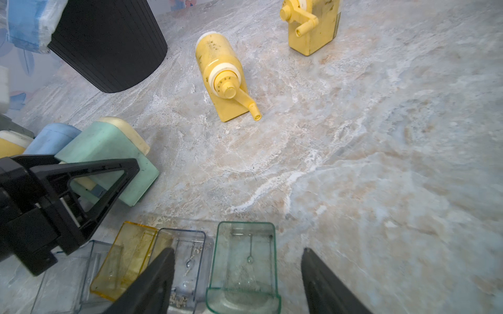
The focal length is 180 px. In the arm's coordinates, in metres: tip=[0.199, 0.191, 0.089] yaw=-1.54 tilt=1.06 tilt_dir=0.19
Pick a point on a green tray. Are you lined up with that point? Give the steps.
Green tray: at (245, 260)
Going straight down, the gripper lands at: (264, 266)
Gap right in the picture ≈ -0.017 m
Gap up in the picture ≈ 0.004 m
Picture right, in the arm's axes = (cos(yaw), sin(yaw)) = (cos(-1.54), sin(-1.54)) = (0.031, -1.000)
Picture up, in the arm's axes = (-sin(yaw), cos(yaw)) = (1.000, 0.031)
Move = gap right × picture right + gap up × picture up = -0.017 × (0.031, -1.000) + 0.004 × (1.000, 0.031) = (0.003, 0.017) m
New position = tip + move = (0.199, 0.191) + (0.003, 0.017) = (0.202, 0.208) m
Length of the move = √(0.003² + 0.017²) = 0.017 m
Lined up (within 0.02 m)? 0.017 < 0.02, so yes
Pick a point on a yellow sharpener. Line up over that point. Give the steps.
Yellow sharpener: at (225, 79)
Going straight down, the gripper lands at: (264, 266)
Gap right in the picture ≈ -0.018 m
Gap up in the picture ≈ 0.155 m
Picture right, in the arm's axes = (cos(yaw), sin(yaw)) = (cos(-1.54), sin(-1.54)) = (0.031, -1.000)
Picture up, in the arm's axes = (-sin(yaw), cos(yaw)) = (1.000, 0.031)
Move = gap right × picture right + gap up × picture up = -0.018 × (0.031, -1.000) + 0.155 × (1.000, 0.031) = (0.154, 0.023) m
New position = tip + move = (0.199, 0.191) + (0.154, 0.023) = (0.353, 0.214) m
Length of the move = √(0.154² + 0.023²) = 0.156 m
Lined up to begin with (within 0.02 m)? 0.156 ≥ 0.02, so no
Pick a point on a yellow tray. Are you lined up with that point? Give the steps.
Yellow tray: at (123, 258)
Going straight down, the gripper lands at: (264, 266)
Gap right in the picture ≈ -0.152 m
Gap up in the picture ≈ 0.007 m
Picture right, in the arm's axes = (cos(yaw), sin(yaw)) = (cos(-1.54), sin(-1.54)) = (0.031, -1.000)
Picture up, in the arm's axes = (-sin(yaw), cos(yaw)) = (1.000, 0.031)
Move = gap right × picture right + gap up × picture up = -0.152 × (0.031, -1.000) + 0.007 × (1.000, 0.031) = (0.002, 0.152) m
New position = tip + move = (0.199, 0.191) + (0.002, 0.152) = (0.201, 0.343) m
Length of the move = √(0.002² + 0.152²) = 0.152 m
Lined up (within 0.02 m)? 0.152 ≥ 0.02, so no
